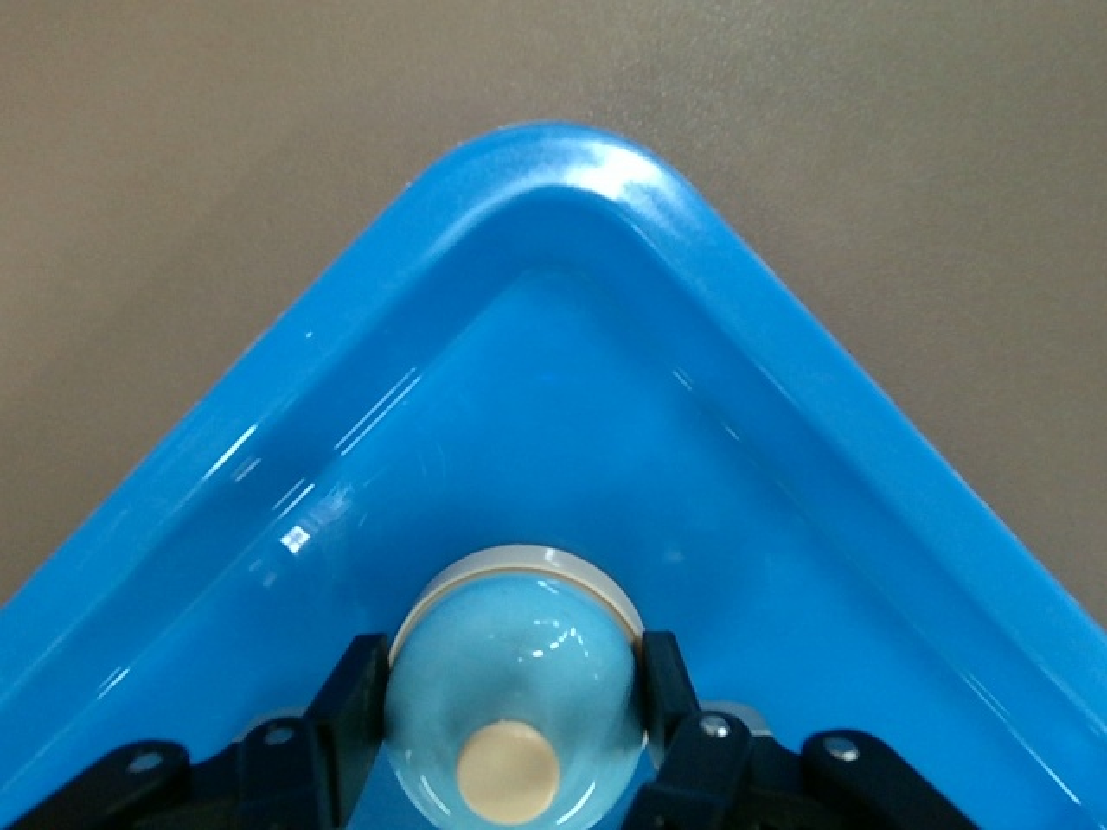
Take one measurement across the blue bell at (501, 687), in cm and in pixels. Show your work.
Real size ≈ 5.3 cm
Endpoints: (388, 687), (637, 687)
Size in pixels = 637 − 388 = 249 px
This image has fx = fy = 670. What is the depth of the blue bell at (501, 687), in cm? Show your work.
Depth = focal length × real size ÷ size in pixels = 670 × 5.3 ÷ 249 = 14.3 cm
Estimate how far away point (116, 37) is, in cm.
15.8
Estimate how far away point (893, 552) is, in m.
0.147
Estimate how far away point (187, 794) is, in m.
0.104
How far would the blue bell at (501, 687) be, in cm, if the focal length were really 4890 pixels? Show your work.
Depth = focal length × real size ÷ size in pixels = 4890 × 5.3 ÷ 249 = 104.1 cm
